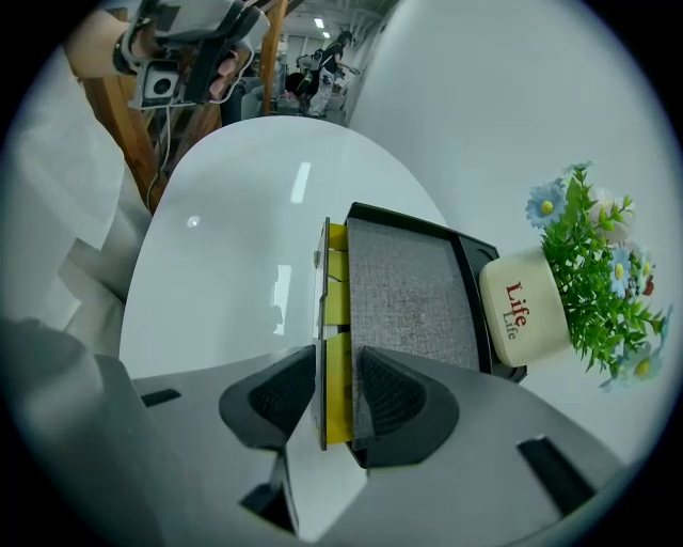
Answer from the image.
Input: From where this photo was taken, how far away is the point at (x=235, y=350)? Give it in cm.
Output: The camera is 13.7 cm from the point at (x=235, y=350).
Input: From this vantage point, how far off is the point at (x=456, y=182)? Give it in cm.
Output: Estimated at 33.8 cm.
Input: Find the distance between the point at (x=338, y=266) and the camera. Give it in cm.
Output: 14.1 cm, roughly.
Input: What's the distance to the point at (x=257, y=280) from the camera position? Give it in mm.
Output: Estimated at 172 mm.
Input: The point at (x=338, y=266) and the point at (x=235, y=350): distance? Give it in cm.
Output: ~13.5 cm
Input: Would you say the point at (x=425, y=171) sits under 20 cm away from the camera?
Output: no
